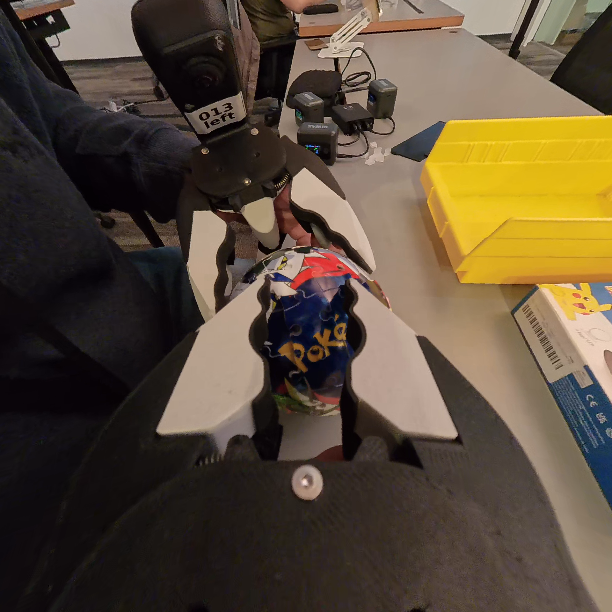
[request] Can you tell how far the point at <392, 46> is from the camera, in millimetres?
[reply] 1047 mm
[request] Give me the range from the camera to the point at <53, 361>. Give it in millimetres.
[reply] 175 mm
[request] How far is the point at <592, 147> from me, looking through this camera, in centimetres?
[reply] 35.2 cm
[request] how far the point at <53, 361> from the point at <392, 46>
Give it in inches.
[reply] 58.9 in
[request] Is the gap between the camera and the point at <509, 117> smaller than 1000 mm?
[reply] yes
